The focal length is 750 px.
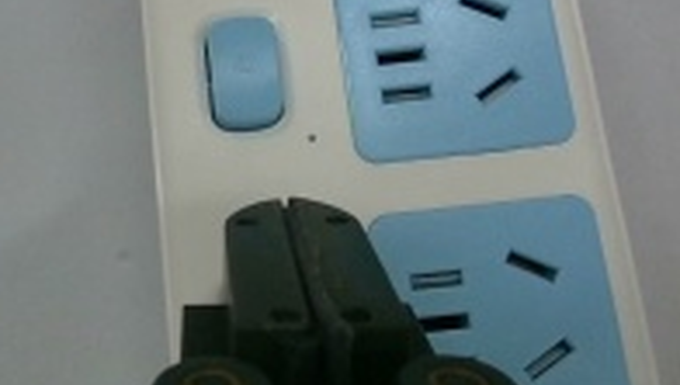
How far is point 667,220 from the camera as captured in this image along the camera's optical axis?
15.3 cm

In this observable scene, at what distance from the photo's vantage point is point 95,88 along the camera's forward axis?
14.8 centimetres

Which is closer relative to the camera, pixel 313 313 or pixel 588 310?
pixel 313 313

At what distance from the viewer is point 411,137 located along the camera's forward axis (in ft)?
0.394

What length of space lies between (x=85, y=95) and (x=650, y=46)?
11.4cm

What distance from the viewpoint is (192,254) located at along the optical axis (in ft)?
0.372

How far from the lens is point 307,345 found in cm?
7.5

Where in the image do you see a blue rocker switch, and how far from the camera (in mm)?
(244, 78), 119 mm

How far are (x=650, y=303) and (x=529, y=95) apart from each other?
0.051m

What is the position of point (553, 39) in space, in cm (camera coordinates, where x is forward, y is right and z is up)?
(12.6, 3.3, 2.4)

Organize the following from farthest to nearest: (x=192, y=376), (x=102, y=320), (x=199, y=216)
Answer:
(x=102, y=320)
(x=199, y=216)
(x=192, y=376)

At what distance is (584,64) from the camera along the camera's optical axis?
127 millimetres

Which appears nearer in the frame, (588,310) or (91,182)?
(588,310)

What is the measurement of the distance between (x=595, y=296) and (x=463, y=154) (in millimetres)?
28

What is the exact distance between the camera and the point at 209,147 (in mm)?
117

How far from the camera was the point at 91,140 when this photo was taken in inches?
5.71

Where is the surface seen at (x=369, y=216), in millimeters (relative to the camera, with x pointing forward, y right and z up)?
(117, 4, -4)
